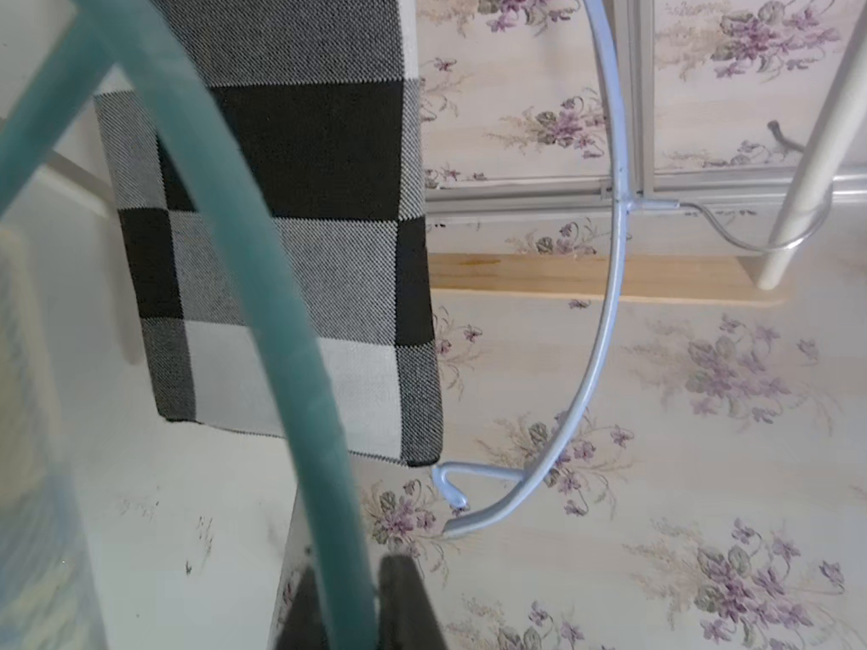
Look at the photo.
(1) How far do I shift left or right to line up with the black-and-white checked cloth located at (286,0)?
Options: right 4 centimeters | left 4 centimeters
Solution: left 4 centimeters
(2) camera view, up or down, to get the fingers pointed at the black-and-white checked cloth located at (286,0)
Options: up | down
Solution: up
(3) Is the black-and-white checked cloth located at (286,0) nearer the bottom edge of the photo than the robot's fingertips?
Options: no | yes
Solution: no
